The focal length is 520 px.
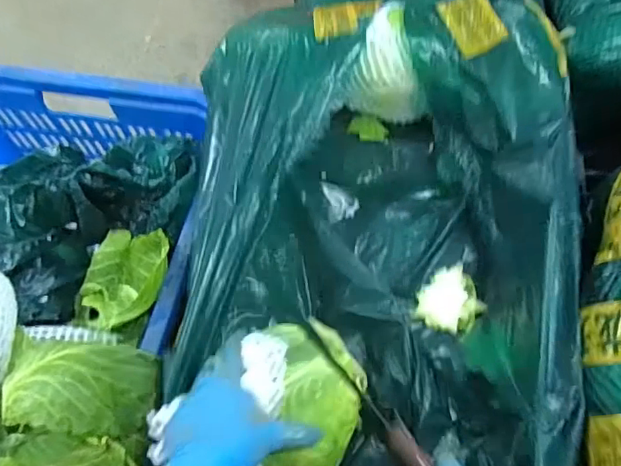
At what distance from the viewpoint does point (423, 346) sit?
22.63 inches

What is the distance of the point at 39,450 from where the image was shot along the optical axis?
1.802ft

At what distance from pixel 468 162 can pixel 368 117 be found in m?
0.149

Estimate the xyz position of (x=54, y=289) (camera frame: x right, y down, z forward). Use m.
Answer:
(-0.320, 0.071, 0.683)

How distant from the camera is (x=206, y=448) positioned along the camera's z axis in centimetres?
39.9

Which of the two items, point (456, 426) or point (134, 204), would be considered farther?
point (134, 204)

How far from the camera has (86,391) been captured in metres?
0.539

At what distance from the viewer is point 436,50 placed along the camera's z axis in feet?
1.927

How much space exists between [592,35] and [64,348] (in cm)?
81.8

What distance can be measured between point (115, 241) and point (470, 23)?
1.746 ft

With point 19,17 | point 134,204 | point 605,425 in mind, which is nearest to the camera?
point 605,425

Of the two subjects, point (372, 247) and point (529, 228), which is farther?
point (372, 247)

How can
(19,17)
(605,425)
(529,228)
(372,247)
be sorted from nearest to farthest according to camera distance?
1. (605,425)
2. (529,228)
3. (372,247)
4. (19,17)

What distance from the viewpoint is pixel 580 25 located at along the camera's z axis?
763 mm

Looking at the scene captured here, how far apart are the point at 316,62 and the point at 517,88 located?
229 mm

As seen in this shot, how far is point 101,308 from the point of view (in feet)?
2.208

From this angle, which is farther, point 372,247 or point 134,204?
point 134,204

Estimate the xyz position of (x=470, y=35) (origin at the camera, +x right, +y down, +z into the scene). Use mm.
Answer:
(186, -230, 599)

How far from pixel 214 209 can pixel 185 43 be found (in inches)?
35.33

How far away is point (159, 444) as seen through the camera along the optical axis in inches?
17.34

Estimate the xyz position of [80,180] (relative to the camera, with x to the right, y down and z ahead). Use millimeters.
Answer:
(-296, -67, 699)

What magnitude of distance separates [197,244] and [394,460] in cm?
32.2

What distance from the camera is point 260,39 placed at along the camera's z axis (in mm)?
631
